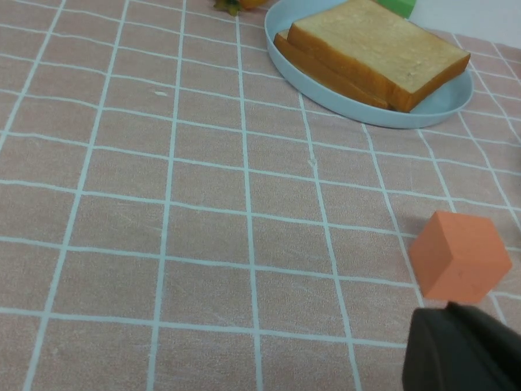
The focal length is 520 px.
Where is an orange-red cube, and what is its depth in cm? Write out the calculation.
Location: (459, 256)
Edge pixels: (409, 253), (511, 262)
Size in pixels = sqrt((511 - 409)**2 + (262 - 253)**2) = 102 px
True size ~ 5.9 cm
Distance = focal length * true size / size in pixels = 520 * 5.9 / 102 = 30.1 cm
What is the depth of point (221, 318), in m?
0.276
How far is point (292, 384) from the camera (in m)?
0.260
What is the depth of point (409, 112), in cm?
45.6
